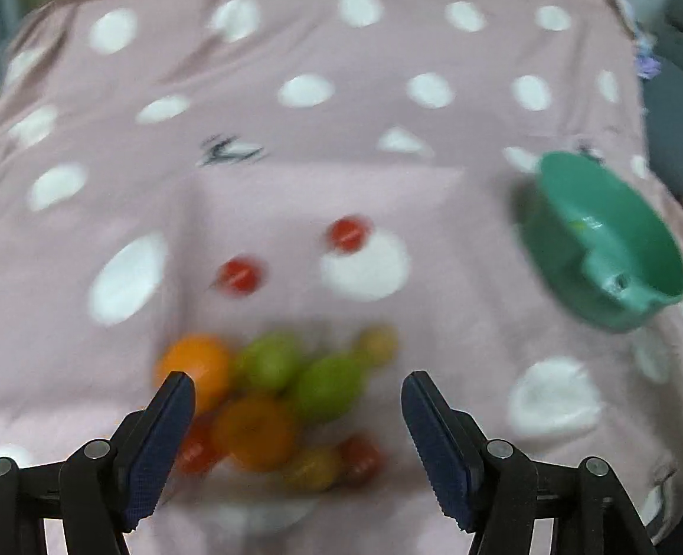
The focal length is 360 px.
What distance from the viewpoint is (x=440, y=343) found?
253mm

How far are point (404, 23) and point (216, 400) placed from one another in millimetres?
609

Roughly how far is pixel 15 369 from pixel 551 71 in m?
0.83

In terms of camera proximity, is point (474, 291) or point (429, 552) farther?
point (474, 291)

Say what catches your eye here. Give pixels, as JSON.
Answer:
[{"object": "bowl", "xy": [604, 244]}]

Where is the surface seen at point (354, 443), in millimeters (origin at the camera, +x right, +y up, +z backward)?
(9, -89, -181)

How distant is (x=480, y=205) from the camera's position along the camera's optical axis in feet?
1.05

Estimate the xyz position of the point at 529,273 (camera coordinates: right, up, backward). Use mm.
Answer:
(152, 4, -266)

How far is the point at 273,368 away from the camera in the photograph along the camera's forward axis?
19.2 centimetres

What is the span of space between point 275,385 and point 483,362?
0.15 meters

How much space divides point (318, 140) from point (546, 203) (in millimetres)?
258

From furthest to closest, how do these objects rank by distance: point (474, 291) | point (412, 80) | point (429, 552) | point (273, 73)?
point (412, 80) → point (273, 73) → point (474, 291) → point (429, 552)

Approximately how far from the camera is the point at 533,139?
0.50 metres

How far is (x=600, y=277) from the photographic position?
0.22m

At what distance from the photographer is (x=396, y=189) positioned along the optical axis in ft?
1.09

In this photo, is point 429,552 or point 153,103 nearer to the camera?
point 429,552

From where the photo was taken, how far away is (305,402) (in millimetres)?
186

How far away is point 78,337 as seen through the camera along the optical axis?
20.5 centimetres
